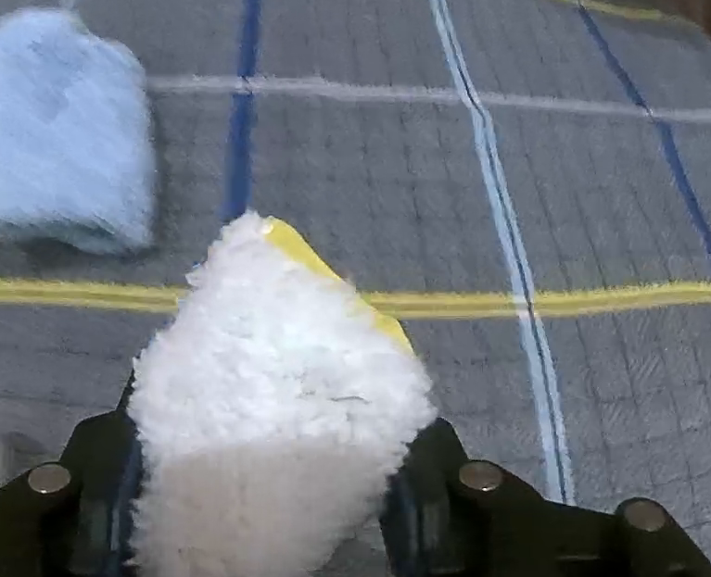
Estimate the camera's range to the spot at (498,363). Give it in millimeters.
The camera is 186 millimeters from the spot at (498,363).

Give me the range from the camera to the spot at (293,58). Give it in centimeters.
Roughly 25.1 centimeters from the viewpoint.

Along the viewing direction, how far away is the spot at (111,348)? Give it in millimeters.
I'd say 168 millimeters.

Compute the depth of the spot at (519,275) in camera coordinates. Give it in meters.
0.206 meters from the camera.

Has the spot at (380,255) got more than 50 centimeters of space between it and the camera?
no

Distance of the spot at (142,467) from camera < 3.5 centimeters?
no

